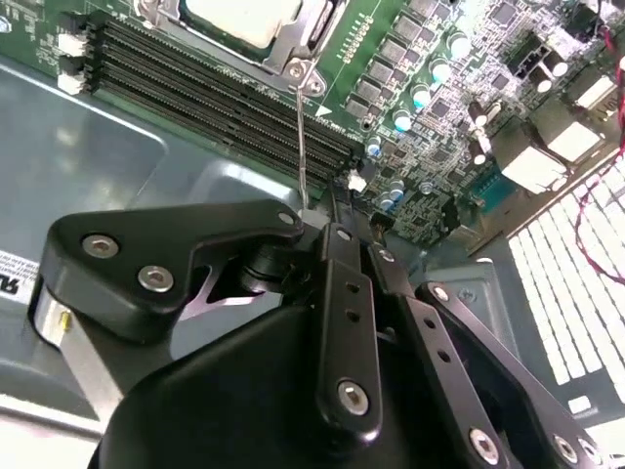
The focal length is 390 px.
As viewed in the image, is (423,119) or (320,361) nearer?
(320,361)

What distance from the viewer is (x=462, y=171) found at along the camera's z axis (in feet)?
0.694

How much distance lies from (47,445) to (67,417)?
1.5cm

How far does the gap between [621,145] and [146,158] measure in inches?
8.42

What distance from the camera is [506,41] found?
0.538 feet

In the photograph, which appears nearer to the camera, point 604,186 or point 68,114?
point 604,186

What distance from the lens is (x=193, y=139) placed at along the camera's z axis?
0.215m

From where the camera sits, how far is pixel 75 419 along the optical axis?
11.2 cm

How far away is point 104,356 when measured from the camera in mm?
65

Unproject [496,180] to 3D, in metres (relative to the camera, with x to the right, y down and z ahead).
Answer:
(0.098, -0.028, 0.204)

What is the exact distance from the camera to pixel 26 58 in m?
0.194

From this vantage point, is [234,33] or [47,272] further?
[234,33]

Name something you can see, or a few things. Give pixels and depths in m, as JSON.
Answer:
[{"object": "thin locking lever", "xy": [302, 137], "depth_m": 0.198}, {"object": "cpu cover", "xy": [314, 29], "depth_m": 0.165}]

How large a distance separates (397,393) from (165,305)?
0.156ft

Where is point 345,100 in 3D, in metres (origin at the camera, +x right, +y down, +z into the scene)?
(0.017, -0.065, 0.191)

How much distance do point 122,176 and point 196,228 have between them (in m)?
0.118

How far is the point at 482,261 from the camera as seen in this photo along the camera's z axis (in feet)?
0.661

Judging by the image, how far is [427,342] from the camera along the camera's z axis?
0.274 feet
